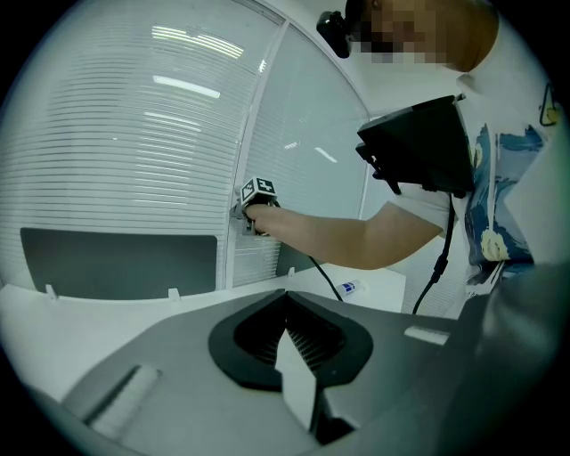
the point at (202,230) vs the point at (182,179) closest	The point at (182,179).
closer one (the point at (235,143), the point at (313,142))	The point at (235,143).
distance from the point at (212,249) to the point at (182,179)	0.266 m.
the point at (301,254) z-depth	0.751 m.
